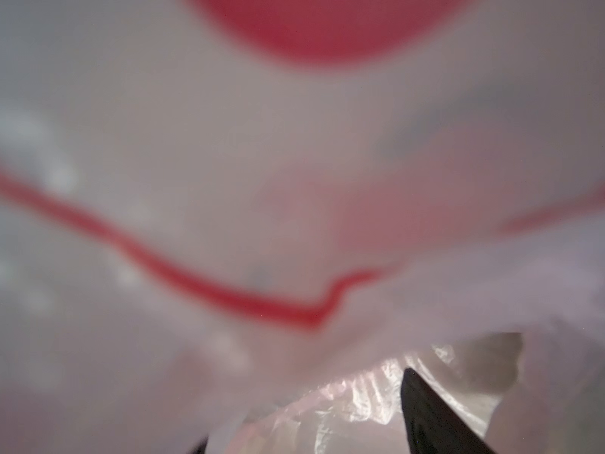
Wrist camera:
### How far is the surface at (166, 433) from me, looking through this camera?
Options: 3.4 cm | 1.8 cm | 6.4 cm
6.4 cm

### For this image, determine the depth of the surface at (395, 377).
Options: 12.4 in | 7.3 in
7.3 in

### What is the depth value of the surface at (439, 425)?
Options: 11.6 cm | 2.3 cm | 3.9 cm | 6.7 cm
6.7 cm

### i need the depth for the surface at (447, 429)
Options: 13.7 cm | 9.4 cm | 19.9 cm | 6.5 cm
6.5 cm

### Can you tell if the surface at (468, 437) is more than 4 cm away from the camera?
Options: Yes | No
Yes

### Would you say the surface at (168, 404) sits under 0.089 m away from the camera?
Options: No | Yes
No

